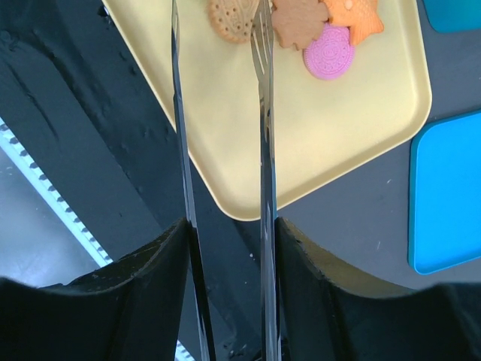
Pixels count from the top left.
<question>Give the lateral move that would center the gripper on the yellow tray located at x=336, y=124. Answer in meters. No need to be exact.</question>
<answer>0.09 m to the right</answer>
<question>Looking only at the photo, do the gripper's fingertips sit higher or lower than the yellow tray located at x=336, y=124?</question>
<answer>lower</answer>
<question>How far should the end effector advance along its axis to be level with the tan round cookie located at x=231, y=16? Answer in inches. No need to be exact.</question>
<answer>6 in</answer>
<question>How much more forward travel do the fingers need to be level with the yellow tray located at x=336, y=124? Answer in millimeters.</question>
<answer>135 mm</answer>
